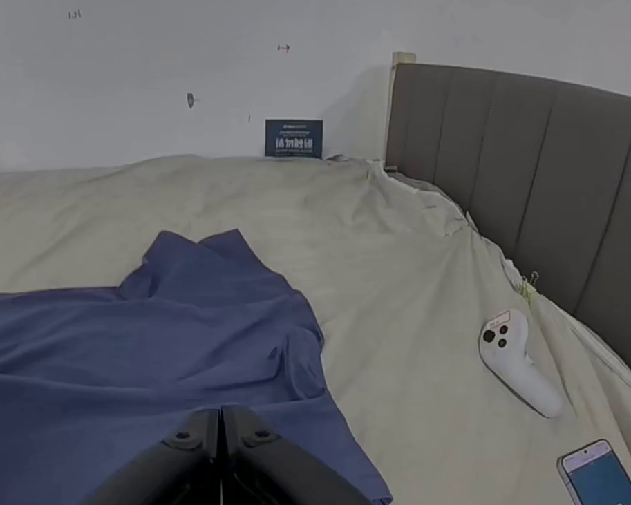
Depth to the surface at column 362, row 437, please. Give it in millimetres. I'd say 322 millimetres.
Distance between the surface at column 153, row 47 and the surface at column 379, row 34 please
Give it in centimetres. I get 66.9 centimetres.
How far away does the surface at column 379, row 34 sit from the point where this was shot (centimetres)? It's about 107.6 centimetres away.
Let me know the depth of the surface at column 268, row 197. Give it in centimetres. The surface at column 268, row 197 sits about 78.7 centimetres away.
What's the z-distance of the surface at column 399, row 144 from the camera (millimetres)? I'd estimate 1026 millimetres.
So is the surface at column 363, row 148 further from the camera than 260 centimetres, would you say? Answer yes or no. no
